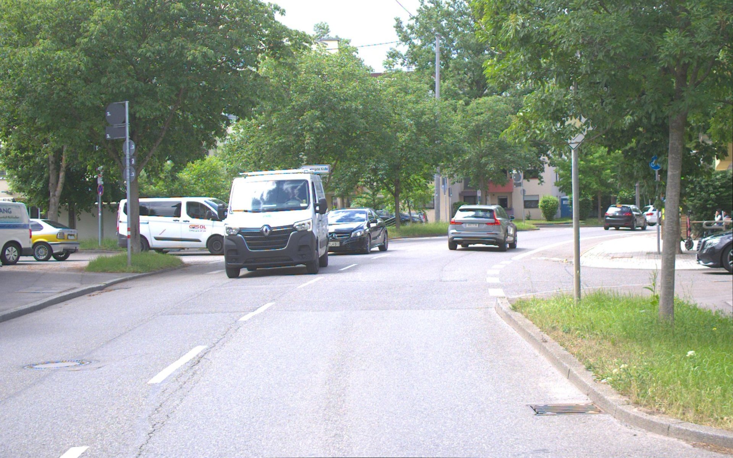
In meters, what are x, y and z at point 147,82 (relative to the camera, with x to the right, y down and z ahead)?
(-5.54, -3.61, 33.43)

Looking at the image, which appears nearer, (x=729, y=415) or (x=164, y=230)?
(x=729, y=415)

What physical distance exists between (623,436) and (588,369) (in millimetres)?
2607

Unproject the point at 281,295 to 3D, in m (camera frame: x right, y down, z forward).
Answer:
(-1.38, 1.18, 21.87)

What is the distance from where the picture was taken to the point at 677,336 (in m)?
12.4

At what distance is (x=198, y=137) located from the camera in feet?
121

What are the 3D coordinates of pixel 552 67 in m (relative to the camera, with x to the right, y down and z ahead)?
(2.02, -1.67, 14.02)

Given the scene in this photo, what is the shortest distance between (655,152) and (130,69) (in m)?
15.4

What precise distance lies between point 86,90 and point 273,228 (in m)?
8.49

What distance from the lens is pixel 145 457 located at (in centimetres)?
782

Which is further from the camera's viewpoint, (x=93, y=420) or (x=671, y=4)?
(x=671, y=4)

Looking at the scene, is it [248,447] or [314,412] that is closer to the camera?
[248,447]

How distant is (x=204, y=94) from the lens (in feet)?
112

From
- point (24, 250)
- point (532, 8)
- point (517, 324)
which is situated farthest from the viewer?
point (24, 250)

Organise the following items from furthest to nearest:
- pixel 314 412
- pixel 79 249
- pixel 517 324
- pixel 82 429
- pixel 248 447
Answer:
1. pixel 79 249
2. pixel 517 324
3. pixel 314 412
4. pixel 82 429
5. pixel 248 447

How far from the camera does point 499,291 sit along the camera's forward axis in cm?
2257

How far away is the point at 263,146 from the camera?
2169 inches

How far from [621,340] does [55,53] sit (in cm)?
2150

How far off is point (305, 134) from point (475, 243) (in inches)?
578

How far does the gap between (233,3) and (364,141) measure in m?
21.7

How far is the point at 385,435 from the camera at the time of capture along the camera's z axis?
8648 mm

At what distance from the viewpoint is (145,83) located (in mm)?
33392

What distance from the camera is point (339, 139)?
54.4 meters
